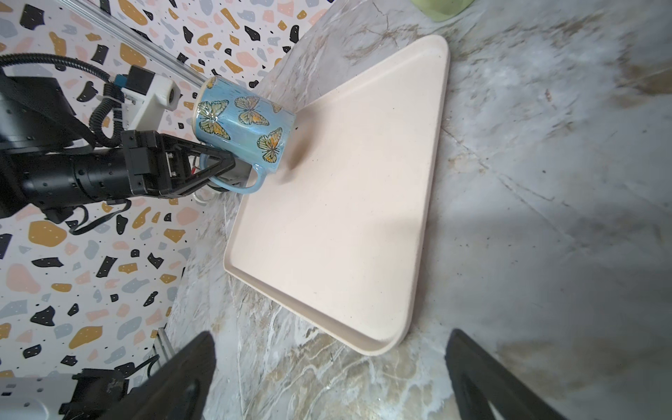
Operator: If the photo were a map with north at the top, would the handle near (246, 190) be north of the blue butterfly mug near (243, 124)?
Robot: No
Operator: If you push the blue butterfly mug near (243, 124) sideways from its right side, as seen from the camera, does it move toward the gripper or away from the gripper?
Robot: Away from the gripper
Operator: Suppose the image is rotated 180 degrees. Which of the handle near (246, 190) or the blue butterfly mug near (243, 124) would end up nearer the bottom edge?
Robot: The blue butterfly mug
